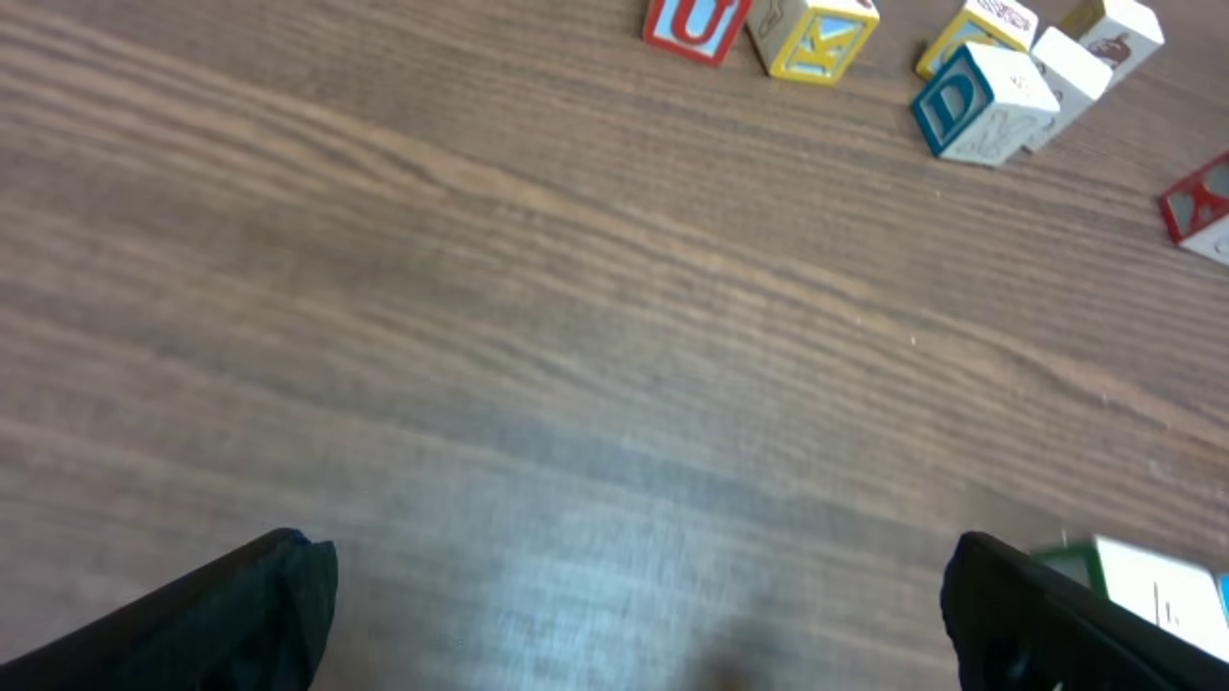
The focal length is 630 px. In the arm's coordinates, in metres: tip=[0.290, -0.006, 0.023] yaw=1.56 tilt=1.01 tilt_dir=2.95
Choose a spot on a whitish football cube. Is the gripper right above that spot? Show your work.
Whitish football cube: at (1078, 75)
Going straight down, the gripper lands at: (563, 599)
Gap right in the picture ≈ 0.182 m
Gap up in the picture ≈ 0.189 m
Picture right, in the arm's axes = (cos(yaw), sin(yaw)) = (cos(1.56), sin(1.56)) = (0.011, 1.000)
Picture up, in the arm's axes = (-sin(yaw), cos(yaw)) = (-1.000, 0.011)
Move = gap right × picture right + gap up × picture up = 0.182 × (0.011, 1.000) + 0.189 × (-1.000, 0.011) = (-0.187, 0.184) m
New position = tip + move = (0.290, -0.006) + (-0.187, 0.184) = (0.103, 0.178) m
Distance to move = √((-0.187)² + 0.184²) = 0.262 m
Lined up (within 0.02 m)? 0.262 ≥ 0.02, so no
